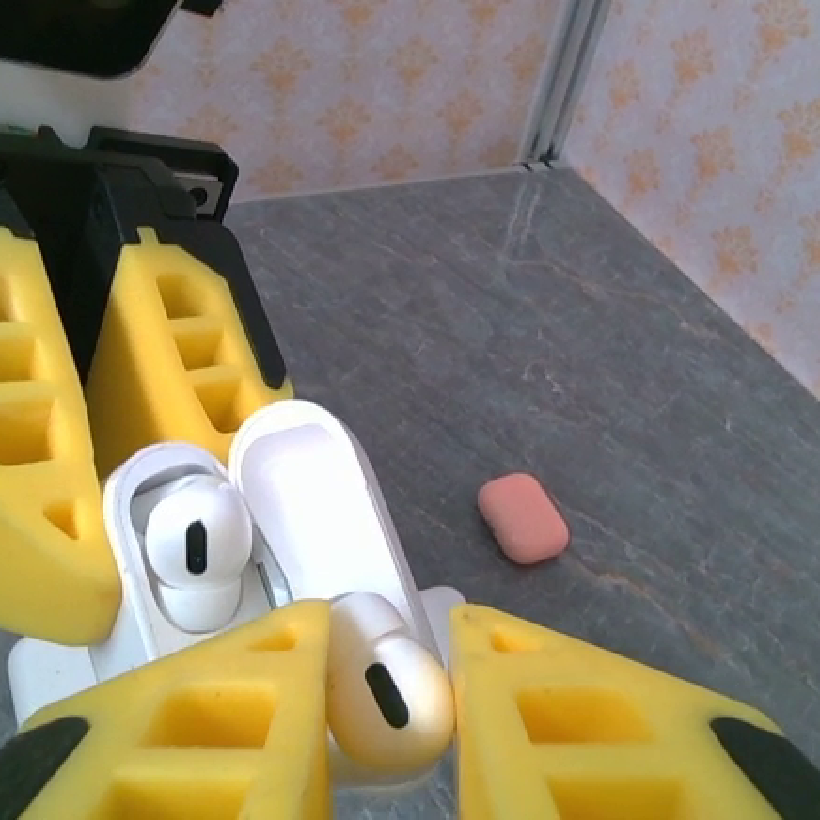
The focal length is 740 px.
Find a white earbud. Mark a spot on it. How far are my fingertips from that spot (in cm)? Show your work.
Where the fingertips would meet: at (399, 638), depth ≈ 9.3 cm
White earbud: at (392, 708), depth ≈ 8.3 cm
Ahead = object depth - fingertip depth = 8.3 - 9.3 = -1.0 cm
Right of the fingertips ≈ -0.1 cm
Down from the fingertips ≈ 0.4 cm
Distance = √(ahead² + right² + down²) = √((-1.0)² + (-0.1)² + 0.4²) = 1.1 cm
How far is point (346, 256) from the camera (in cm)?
65.9
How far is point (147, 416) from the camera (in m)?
0.131
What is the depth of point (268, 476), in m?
0.117
